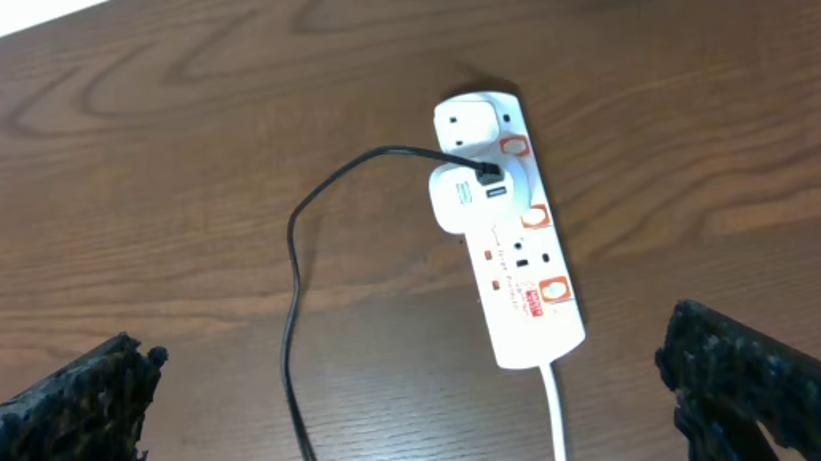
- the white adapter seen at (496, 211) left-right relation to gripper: Right.
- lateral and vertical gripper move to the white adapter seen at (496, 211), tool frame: Right: 7.6 centimetres, down: 10.1 centimetres.
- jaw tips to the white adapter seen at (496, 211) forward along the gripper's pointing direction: 24.5 centimetres.
